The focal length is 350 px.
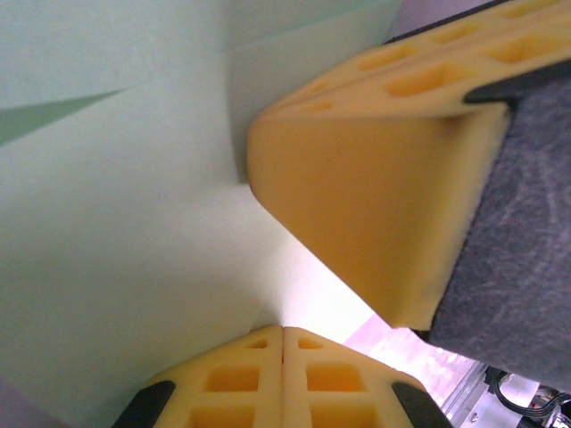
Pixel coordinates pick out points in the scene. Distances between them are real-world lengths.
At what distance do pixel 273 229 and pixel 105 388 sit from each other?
0.045 meters

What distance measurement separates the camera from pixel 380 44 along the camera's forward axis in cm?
8.3

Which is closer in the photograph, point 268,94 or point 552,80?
point 552,80

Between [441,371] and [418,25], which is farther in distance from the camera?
[441,371]

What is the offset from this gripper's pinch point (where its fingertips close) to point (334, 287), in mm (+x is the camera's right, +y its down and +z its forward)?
(15, -13, 10)

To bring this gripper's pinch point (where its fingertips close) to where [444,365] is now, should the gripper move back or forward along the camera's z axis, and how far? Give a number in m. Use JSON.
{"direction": "forward", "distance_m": 0.119}

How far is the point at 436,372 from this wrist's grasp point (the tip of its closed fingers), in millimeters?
156

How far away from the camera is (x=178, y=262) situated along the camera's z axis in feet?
0.217

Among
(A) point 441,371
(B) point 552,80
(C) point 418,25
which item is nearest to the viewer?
(B) point 552,80

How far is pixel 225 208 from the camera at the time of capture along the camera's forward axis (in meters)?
0.069

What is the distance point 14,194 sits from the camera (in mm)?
46

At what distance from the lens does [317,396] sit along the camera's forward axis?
0.198ft

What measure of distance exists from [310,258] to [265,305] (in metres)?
0.017

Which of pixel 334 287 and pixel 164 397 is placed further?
pixel 334 287

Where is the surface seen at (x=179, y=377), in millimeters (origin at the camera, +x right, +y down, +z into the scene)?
(-19, 31, 66)

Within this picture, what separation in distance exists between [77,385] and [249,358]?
32 millimetres

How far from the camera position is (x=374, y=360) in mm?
73

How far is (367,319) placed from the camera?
124 mm

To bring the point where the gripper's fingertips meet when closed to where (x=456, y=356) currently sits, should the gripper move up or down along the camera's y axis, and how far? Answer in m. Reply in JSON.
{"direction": "down", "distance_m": 0.055}

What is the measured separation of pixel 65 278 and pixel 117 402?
29 mm

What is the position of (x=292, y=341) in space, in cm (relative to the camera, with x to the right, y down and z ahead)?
(0.3, 2.9, 8.1)

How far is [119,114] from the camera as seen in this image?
0.169 ft

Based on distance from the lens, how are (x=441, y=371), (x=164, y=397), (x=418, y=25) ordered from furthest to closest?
(x=441, y=371)
(x=418, y=25)
(x=164, y=397)

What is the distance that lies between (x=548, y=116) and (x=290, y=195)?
0.037 metres

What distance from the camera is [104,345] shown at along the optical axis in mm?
62

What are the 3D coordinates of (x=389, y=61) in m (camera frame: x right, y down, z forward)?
(0.021, -0.030, 0.068)

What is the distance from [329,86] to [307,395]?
0.181ft
